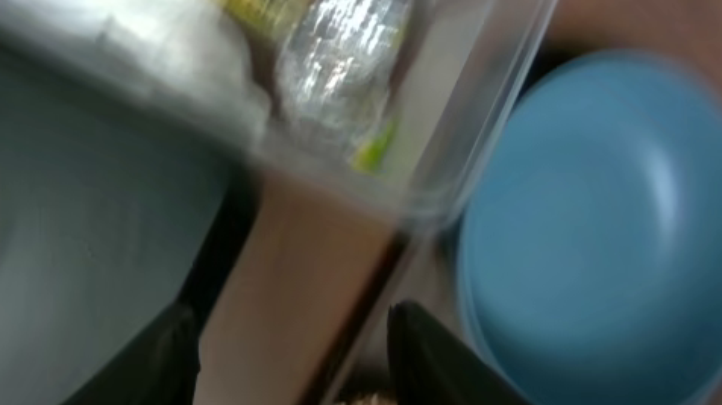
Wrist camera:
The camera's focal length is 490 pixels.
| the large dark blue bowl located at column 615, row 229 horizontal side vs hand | right |
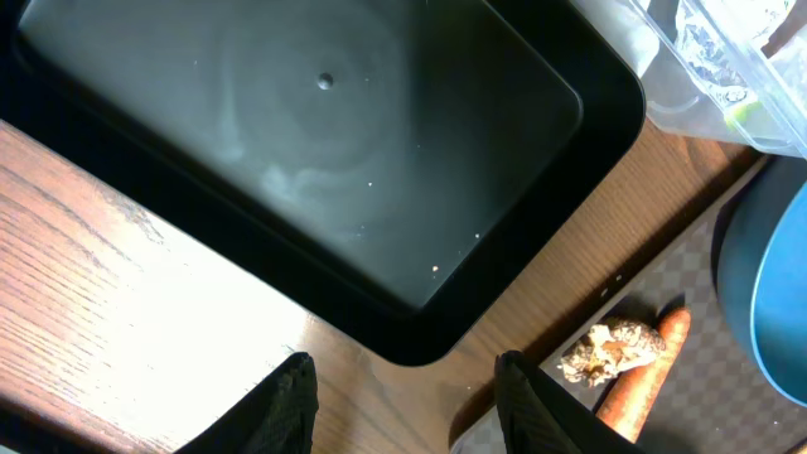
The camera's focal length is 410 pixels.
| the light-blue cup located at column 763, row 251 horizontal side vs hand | right |
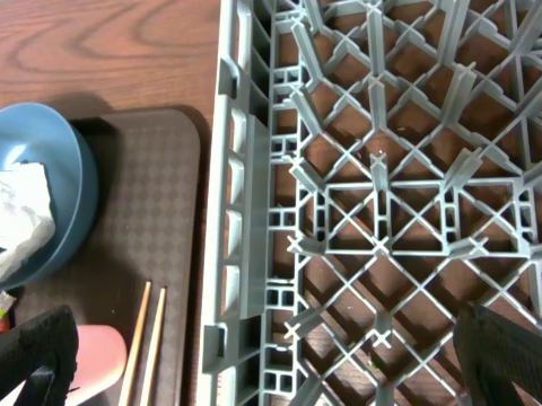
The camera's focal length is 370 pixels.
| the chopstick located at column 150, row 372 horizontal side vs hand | left |
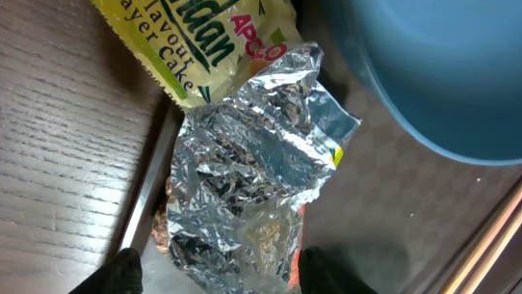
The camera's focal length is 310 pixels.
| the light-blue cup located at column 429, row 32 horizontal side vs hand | right |
